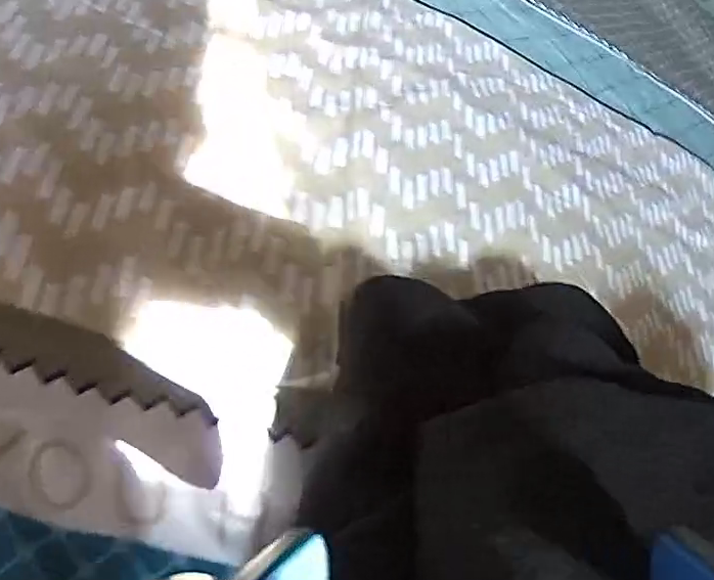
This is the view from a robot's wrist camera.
[INFO] camera range to the surface at column 67, row 226: 0.220 metres
[INFO] camera range to the bed near column 481, row 154: 0.351 metres
[INFO] the surface at column 259, row 396 / the bed near column 481, row 154 distance: 0.183 metres
[INFO] the surface at column 276, row 296 distance from lens: 0.245 metres
